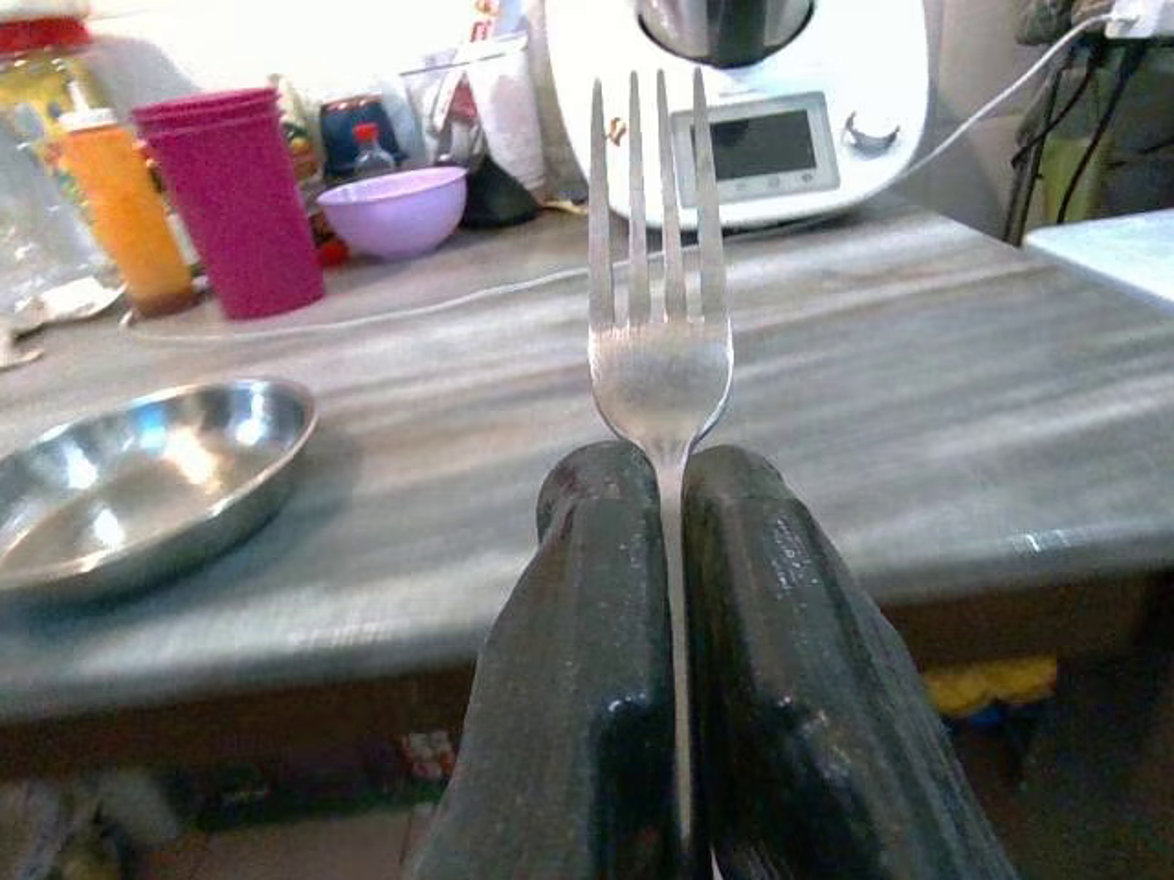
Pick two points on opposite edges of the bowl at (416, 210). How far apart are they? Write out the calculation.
True span ≈ 11.7 cm
Opposite edges: (334, 230), (464, 200)
Span in the image = sqrt((464 - 334)^2 + (230 - 200)^2) = 133 px
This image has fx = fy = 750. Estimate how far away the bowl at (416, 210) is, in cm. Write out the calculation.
Distance = focal length * true span / span in the image = 750 * 11.7 / 133 = 66.0 cm
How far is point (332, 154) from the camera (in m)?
0.740
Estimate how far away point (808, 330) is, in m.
0.400
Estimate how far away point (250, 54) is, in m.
0.750
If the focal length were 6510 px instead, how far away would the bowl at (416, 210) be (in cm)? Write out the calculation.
Distance = focal length * true span / span in the image = 6510 * 11.7 / 133 = 572.7 cm
